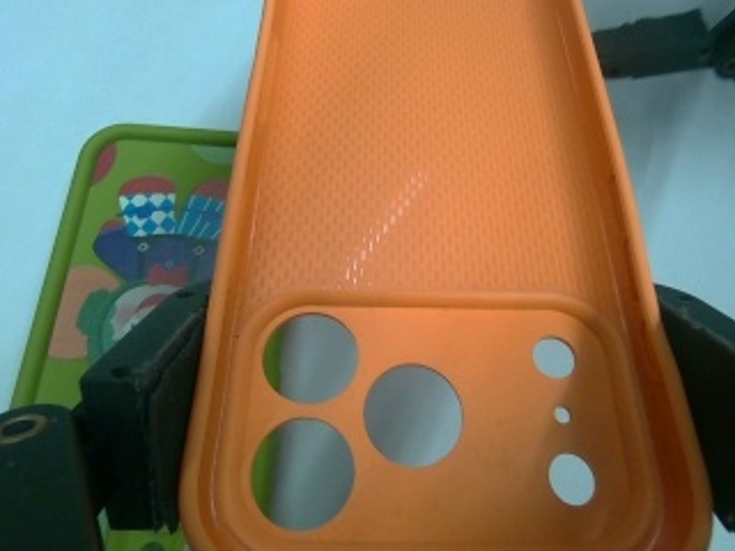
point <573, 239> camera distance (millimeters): 88
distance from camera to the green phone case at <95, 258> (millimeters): 164
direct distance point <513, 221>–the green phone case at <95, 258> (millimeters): 137
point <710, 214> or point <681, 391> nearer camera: point <681, 391>
